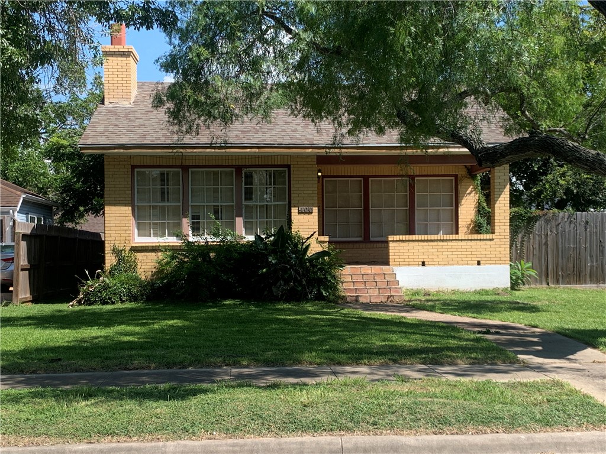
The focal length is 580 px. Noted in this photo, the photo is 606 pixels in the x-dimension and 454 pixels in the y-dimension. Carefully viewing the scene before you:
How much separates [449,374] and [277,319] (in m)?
4.42

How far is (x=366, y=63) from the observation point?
848cm

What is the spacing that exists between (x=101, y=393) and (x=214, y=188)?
10247mm

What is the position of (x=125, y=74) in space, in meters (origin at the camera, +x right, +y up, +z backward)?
(-5.34, 4.57, -17.52)

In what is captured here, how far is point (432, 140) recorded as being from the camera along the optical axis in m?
12.3

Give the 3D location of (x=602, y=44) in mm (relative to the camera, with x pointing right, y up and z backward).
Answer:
(6038, 3685, -11781)

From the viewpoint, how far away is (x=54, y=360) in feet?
25.4

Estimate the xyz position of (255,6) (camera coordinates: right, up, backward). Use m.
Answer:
(-0.86, 3.98, -10.54)

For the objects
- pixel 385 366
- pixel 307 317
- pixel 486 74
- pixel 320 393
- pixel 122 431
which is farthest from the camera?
pixel 307 317

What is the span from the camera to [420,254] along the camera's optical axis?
15.6 metres

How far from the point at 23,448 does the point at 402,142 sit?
24.2 ft

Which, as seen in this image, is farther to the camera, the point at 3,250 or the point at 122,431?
the point at 3,250

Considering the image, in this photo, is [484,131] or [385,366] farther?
[484,131]

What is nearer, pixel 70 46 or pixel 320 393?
pixel 320 393

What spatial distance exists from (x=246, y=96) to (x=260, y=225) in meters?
4.96

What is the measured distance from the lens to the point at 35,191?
1348 inches

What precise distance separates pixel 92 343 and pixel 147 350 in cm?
111

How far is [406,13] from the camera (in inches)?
325

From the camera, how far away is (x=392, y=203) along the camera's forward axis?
1800cm

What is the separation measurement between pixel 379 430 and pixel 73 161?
2035cm

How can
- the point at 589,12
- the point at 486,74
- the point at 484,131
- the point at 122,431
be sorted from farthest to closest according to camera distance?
the point at 484,131, the point at 589,12, the point at 486,74, the point at 122,431

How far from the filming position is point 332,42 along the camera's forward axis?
31.4 feet

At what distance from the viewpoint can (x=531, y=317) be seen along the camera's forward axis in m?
11.5
